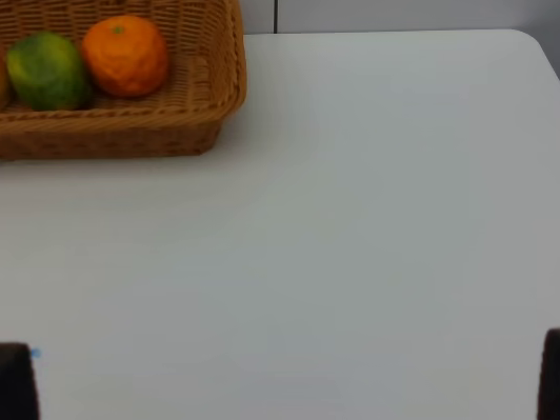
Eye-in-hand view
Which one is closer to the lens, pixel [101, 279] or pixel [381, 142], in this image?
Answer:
pixel [101, 279]
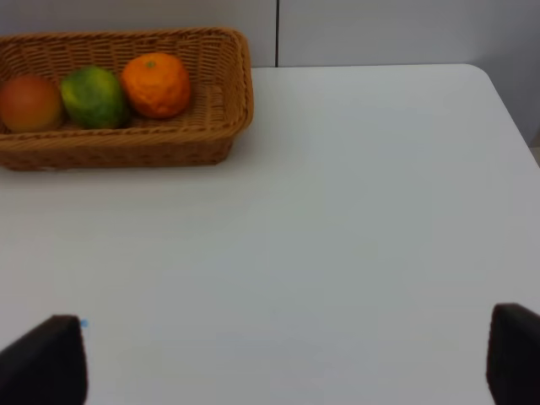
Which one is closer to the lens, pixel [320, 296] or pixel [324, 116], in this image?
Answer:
pixel [320, 296]
